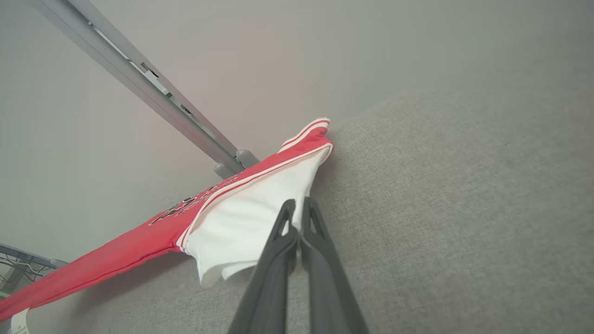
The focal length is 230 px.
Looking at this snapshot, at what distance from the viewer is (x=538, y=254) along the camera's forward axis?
0.122 meters

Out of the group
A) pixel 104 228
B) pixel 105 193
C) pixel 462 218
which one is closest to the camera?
pixel 462 218

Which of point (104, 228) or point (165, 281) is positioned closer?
point (165, 281)

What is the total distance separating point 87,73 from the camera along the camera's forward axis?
41.3 centimetres

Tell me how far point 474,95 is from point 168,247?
0.331 metres

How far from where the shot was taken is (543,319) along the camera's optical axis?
0.105m

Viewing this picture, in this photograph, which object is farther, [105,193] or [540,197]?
[105,193]

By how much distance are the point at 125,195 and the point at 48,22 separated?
463 mm

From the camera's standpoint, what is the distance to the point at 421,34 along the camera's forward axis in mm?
413

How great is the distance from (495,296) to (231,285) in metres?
0.186

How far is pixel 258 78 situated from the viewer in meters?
0.457

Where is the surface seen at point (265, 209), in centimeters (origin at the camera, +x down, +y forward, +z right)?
(2.9, 15.8, -2.1)

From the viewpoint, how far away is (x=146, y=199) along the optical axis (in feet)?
2.243

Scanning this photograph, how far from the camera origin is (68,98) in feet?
1.446

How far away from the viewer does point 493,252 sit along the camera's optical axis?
0.133 meters

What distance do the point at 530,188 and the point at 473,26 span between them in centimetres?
41.1

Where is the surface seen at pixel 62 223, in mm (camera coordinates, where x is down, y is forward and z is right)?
(187, 728, -776)

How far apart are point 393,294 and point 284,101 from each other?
428 mm

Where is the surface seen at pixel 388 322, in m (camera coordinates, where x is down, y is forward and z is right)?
(0.092, 0.133, 0.054)

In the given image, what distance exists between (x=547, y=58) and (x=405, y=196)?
213 mm

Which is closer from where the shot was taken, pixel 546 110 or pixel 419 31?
pixel 546 110

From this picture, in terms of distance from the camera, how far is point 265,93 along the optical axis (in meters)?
0.481

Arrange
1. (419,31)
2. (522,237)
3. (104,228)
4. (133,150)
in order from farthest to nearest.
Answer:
(104,228) → (133,150) → (419,31) → (522,237)
